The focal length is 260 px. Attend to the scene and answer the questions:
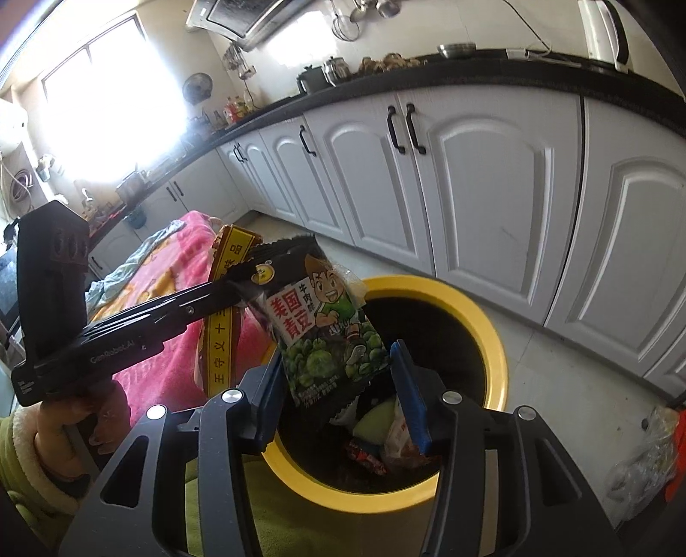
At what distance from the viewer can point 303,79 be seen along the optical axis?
1.09 metres

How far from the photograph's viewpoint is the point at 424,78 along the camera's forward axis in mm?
378

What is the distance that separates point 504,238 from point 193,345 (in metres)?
0.64

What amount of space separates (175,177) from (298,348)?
1972 millimetres

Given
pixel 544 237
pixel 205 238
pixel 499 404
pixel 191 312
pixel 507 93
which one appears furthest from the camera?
pixel 205 238

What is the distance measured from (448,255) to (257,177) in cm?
121.7

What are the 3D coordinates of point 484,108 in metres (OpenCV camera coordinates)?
(0.263, -0.317, 0.350)

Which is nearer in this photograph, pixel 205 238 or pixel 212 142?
pixel 205 238

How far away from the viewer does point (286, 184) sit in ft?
3.96

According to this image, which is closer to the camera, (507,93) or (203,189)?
(507,93)

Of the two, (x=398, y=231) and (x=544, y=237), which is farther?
(x=398, y=231)

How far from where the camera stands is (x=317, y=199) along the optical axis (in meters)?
1.09

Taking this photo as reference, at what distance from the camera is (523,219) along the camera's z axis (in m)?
0.45

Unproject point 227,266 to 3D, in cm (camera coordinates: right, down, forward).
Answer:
(-7.4, -1.0, 16.1)

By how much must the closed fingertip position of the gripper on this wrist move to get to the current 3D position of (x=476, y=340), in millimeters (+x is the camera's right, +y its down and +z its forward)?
(139, 24, 112)

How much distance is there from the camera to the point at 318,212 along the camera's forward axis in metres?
1.17

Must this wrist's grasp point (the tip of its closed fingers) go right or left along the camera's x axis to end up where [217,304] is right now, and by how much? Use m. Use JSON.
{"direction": "left", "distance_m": 0.077}

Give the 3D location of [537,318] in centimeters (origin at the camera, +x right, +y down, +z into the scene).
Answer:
(54.6, 10.4, 57.8)

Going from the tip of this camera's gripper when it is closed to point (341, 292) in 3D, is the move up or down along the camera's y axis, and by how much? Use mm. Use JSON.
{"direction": "up", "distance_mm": 32}

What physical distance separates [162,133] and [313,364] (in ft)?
8.35

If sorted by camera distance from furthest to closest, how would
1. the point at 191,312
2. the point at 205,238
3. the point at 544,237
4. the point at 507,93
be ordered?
the point at 205,238 > the point at 544,237 > the point at 507,93 > the point at 191,312

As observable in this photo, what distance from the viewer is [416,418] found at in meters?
0.07

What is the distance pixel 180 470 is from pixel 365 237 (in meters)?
1.00

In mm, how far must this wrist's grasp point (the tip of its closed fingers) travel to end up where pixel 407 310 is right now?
222

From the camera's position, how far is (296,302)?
0.326 ft

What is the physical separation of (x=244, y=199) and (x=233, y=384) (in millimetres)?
2006

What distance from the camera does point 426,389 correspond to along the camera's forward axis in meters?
0.08
